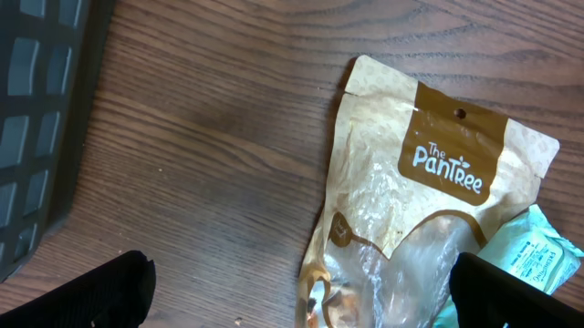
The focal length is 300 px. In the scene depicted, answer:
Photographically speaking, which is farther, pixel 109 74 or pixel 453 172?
pixel 109 74

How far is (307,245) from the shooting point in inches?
9.03

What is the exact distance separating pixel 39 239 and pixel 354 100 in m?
0.222

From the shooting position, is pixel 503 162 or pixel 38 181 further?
pixel 503 162

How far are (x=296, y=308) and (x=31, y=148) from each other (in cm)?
20.8

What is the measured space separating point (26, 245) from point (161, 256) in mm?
85

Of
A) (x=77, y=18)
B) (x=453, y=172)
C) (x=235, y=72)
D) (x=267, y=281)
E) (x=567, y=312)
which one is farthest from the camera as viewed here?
(x=267, y=281)

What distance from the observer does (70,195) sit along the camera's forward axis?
22.6 centimetres

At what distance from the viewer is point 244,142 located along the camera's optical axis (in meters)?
0.214

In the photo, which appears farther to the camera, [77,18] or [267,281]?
[267,281]

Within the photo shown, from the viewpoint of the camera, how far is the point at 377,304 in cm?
18.7

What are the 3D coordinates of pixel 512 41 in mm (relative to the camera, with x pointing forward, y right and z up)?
(191, 143, 81)

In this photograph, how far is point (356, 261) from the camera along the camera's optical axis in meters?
0.185

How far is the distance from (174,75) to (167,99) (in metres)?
0.018

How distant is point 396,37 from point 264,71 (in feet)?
0.296

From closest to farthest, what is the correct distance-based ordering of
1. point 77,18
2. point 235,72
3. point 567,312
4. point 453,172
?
1. point 567,312
2. point 77,18
3. point 453,172
4. point 235,72

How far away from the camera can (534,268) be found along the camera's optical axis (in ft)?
0.573

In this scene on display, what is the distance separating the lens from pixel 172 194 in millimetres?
226

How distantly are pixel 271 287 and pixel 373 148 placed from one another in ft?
0.465

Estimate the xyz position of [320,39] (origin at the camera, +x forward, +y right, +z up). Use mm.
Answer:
(196, 18, 84)

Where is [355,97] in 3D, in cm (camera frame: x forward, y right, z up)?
(18.2, 3.8, 4.2)

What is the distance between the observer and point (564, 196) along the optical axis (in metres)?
0.212

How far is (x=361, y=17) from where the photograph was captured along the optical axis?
192 mm
